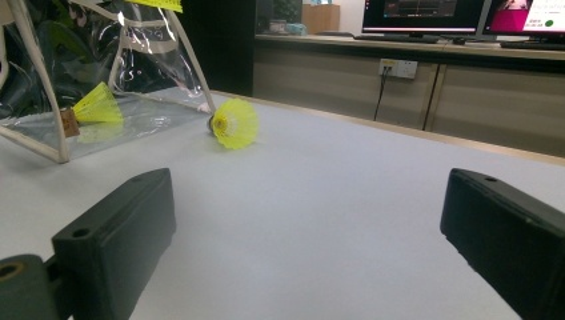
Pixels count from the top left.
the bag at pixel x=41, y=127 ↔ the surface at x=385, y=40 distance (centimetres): 141.3
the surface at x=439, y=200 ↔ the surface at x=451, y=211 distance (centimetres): 21.9
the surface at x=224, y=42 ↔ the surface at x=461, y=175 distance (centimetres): 124.5
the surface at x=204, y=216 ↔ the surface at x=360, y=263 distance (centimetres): 13.1
